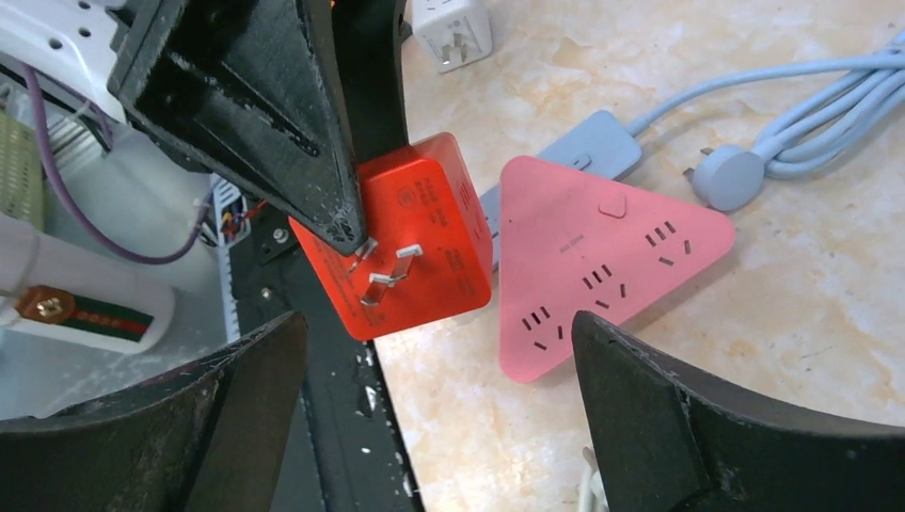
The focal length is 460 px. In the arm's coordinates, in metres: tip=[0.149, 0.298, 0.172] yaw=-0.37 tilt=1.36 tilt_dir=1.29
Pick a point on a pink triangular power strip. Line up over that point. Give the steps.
Pink triangular power strip: pixel (607, 242)
Going straight down, the gripper lands at: (548, 403)
Gap right in the picture ≈ 0.051 m
Gap up in the picture ≈ 0.078 m
Picture right, in the arm's axes = (cos(yaw), sin(yaw)) = (cos(-0.37), sin(-0.37)) = (0.932, -0.362)
Picture up, in the arm's axes = (-sin(yaw), cos(yaw)) = (0.362, 0.932)
Move = gap right × picture right + gap up × picture up = 0.051 × (0.932, -0.362) + 0.078 × (0.362, 0.932) = (0.076, 0.054) m
Goal = tip + move = (0.149, 0.298) + (0.076, 0.054) = (0.225, 0.352) m
Length of the move = √(0.076² + 0.054²) = 0.093 m
Lined up before moving (within 0.02 m)? 0.093 ≥ 0.02, so no
